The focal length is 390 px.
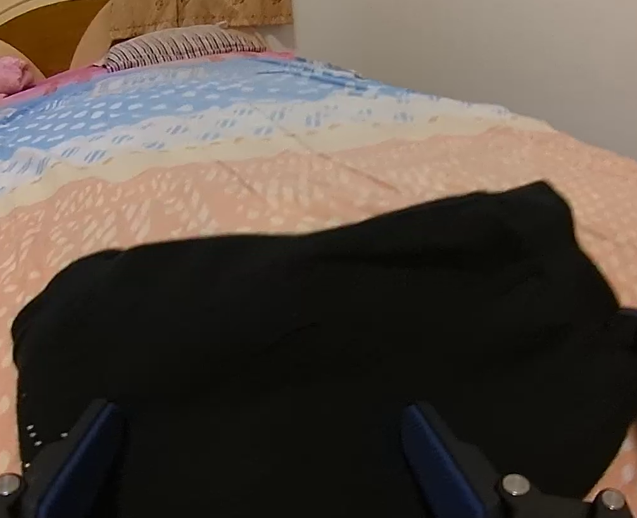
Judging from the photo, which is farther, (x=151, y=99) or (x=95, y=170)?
(x=151, y=99)

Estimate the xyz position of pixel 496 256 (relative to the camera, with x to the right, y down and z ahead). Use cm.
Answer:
(9.0, -0.3, 18.1)

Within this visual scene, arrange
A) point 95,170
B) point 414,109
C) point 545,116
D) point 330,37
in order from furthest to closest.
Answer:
point 330,37
point 545,116
point 414,109
point 95,170

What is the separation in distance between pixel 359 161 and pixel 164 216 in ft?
0.69

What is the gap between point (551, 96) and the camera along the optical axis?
1.13 metres

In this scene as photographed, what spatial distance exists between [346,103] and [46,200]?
1.576ft

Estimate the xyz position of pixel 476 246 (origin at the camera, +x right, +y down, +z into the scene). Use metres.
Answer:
(0.078, -0.007, 0.180)

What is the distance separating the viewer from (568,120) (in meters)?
1.11

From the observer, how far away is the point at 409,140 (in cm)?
46.5

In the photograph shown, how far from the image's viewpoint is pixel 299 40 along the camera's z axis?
1.85 metres

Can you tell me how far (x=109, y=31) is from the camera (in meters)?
1.31

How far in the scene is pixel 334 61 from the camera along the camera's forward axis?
199.6 centimetres

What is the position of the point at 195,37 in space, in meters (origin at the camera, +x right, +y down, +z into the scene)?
(-0.446, -0.896, 1.299)

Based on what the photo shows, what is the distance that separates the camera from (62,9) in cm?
113.9

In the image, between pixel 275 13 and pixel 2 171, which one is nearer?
pixel 2 171

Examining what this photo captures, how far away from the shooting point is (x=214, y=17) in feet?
4.92

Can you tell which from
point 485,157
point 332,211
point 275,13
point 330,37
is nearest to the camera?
point 332,211

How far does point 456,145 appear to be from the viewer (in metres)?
0.45

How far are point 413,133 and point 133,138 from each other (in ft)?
1.22

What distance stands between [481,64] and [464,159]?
1.28m

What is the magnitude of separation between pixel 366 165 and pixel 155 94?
53.2 centimetres

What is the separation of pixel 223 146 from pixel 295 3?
69.16 inches

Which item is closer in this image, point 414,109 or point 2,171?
point 2,171
